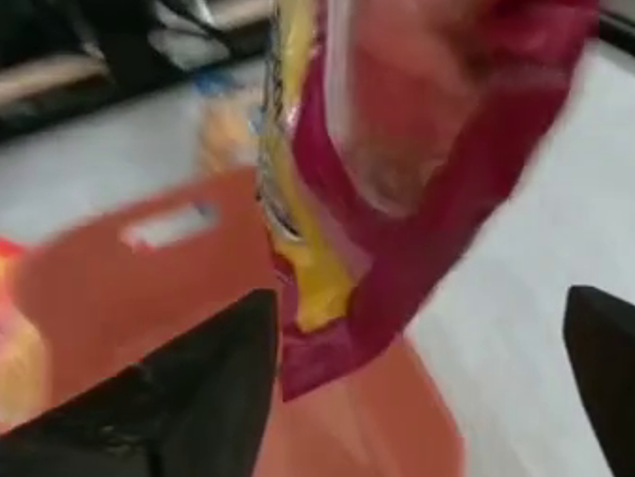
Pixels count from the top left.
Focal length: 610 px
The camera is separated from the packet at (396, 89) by 3 inches.
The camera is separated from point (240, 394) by 3 inches.
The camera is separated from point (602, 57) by 17 inches.
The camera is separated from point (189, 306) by 13 inches.
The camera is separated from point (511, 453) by 10 inches.
